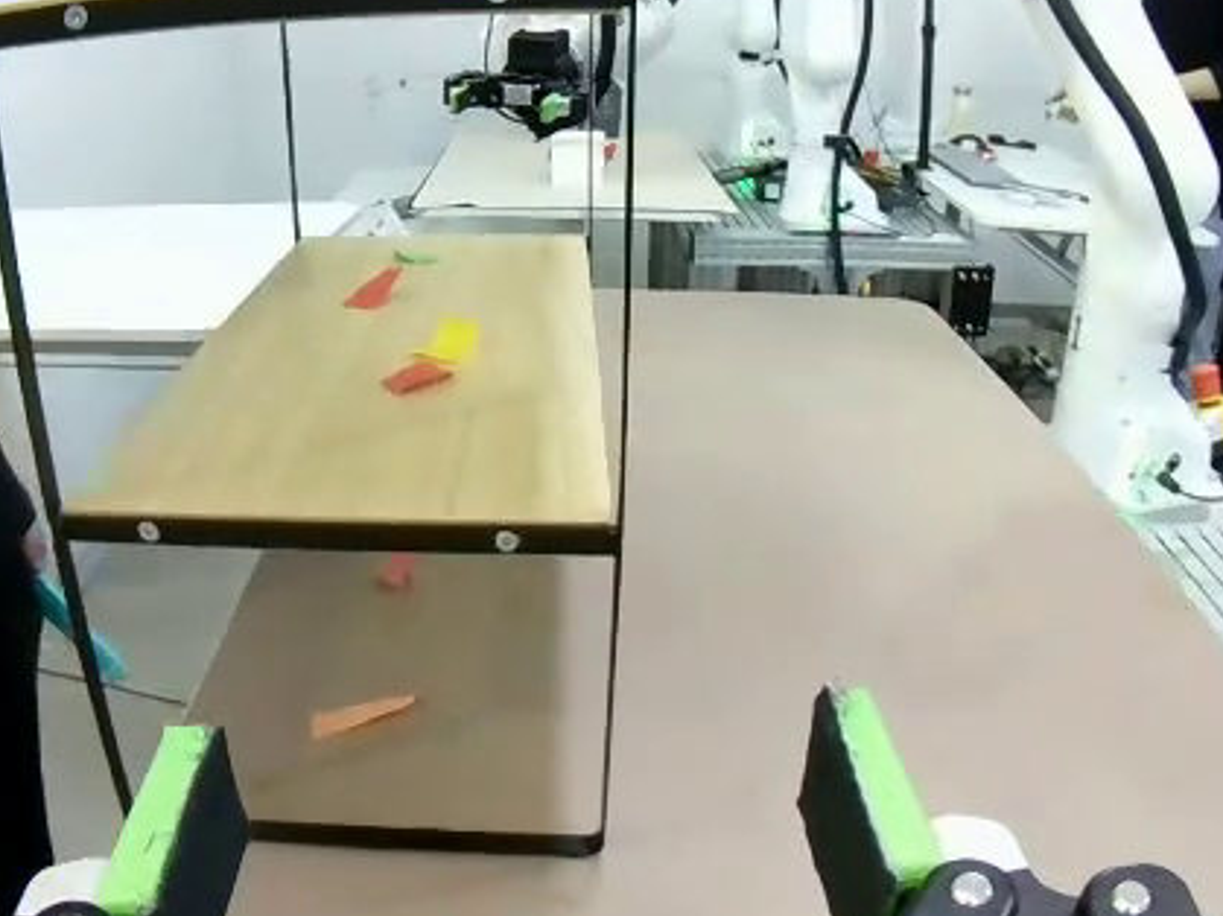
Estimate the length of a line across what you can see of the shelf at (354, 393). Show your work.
Actual span: about 19.7 cm
Edges: (159, 393), (599, 393)
Apparent span = 599 - 159 = 440 px
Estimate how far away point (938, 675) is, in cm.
51.5
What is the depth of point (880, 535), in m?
0.65
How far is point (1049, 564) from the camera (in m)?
0.60
